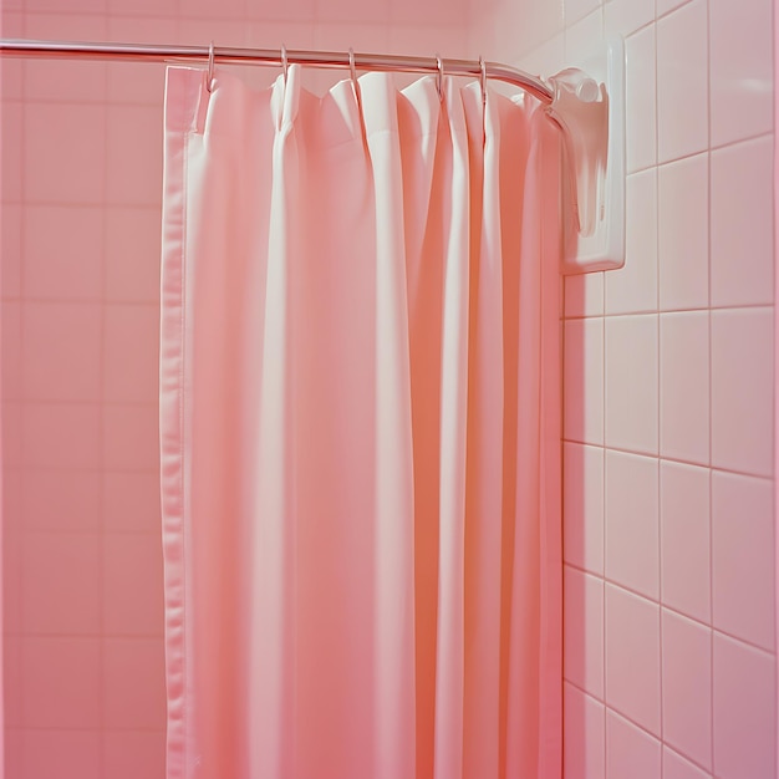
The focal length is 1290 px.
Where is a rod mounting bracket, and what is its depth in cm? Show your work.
Pixel: (594, 159)
Opposite edges: (589, 271), (609, 40)
Size in pixels = √((609 - 589)² + (271 - 40)²) = 232 px
Real size ≈ 21.0 cm
Distance = focal length · real size / size in pixels = 1290 · 21.0 / 232 = 116.8 cm
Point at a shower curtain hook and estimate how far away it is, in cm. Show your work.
Pixel: (483, 80)
Opposite edges: (482, 56), (483, 106)
Size in pixels = √((483 - 482)² + (106 - 56)²) = 50 px
Real size ≈ 4.4 cm
Distance = focal length · real size / size in pixels = 1290 · 4.4 / 50 = 113.5 cm
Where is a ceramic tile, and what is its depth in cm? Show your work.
Pixel: (743, 556)
Opposite edges: (738, 475), (748, 640)
Size in pixels = √((748 - 738)² + (640 - 475)²) = 165 px
Real size ≈ 12.6 cm
Distance = focal length · real size / size in pixels = 1290 · 12.6 / 165 = 98.5 cm
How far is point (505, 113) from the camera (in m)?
1.184
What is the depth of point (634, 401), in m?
1.118
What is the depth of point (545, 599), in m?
1.214
